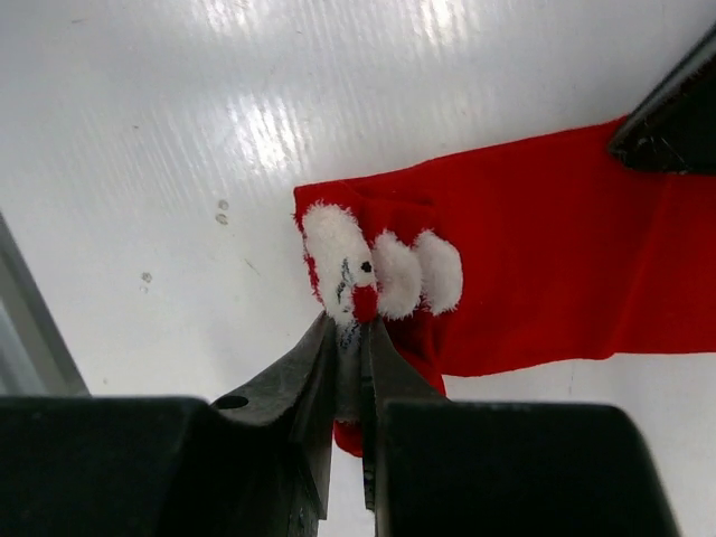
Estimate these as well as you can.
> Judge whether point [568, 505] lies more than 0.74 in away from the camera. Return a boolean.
true
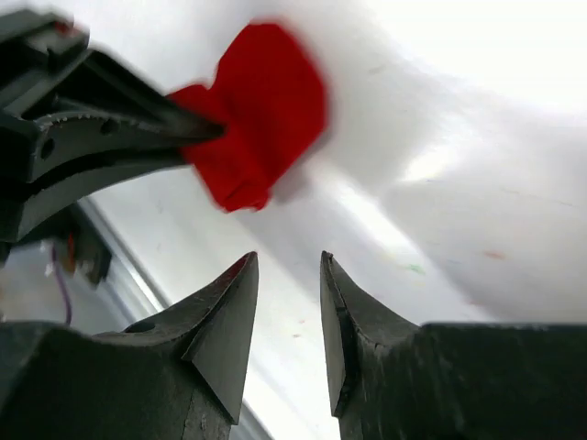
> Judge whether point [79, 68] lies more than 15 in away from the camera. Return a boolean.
false
